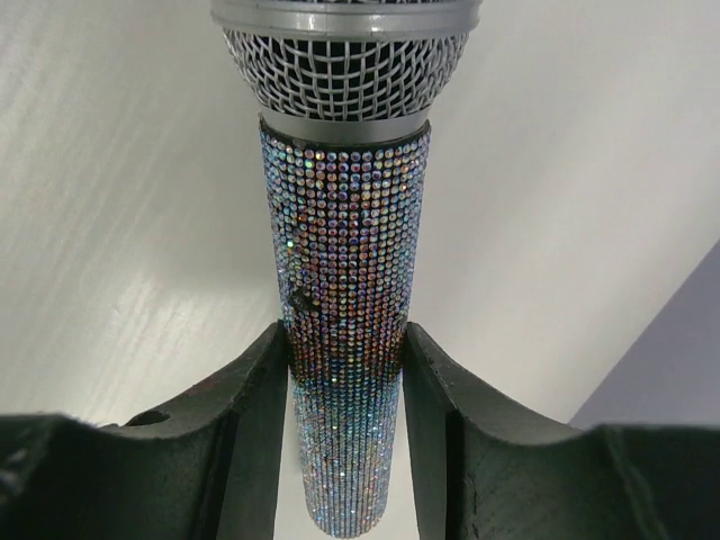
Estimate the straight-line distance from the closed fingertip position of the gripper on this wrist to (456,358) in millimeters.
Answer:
92

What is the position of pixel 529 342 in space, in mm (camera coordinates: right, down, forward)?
(92, 37, 240)

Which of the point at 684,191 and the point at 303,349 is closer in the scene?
the point at 303,349

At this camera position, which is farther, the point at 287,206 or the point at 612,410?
the point at 612,410

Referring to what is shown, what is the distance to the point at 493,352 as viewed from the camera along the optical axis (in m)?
0.23

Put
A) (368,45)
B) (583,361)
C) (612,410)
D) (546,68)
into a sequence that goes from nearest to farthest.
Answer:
(368,45)
(546,68)
(583,361)
(612,410)

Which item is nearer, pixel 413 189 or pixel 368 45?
pixel 368 45

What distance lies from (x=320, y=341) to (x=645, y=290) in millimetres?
234

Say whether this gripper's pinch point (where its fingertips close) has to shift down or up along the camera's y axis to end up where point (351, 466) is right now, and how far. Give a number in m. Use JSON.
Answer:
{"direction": "down", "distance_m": 0.042}

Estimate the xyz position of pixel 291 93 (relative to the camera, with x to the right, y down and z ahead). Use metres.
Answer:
(-0.012, -0.033, 0.080)

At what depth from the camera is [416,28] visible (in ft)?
0.24

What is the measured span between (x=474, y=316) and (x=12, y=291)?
180 millimetres

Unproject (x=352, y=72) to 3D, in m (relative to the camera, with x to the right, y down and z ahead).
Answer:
(-0.001, -0.034, 0.075)

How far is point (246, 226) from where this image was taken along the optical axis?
5.90 inches

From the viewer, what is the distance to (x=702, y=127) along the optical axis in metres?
0.22

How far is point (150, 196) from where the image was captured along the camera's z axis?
134 millimetres

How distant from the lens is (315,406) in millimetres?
127

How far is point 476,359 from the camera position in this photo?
22.8 cm

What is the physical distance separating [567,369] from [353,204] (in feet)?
0.75

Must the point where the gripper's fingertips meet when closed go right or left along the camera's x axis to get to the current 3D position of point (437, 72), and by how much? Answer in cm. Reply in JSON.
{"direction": "right", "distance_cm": 1.8}

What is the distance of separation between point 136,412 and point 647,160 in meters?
0.25

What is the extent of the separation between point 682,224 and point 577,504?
277 millimetres

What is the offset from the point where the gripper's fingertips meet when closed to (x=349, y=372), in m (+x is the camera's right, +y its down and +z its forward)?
(0.001, 0.006, -0.031)

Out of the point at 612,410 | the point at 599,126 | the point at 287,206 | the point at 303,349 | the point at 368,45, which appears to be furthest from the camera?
the point at 612,410

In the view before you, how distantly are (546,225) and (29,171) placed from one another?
0.647 ft

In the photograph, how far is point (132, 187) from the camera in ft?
0.43

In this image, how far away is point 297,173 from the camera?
0.292 feet
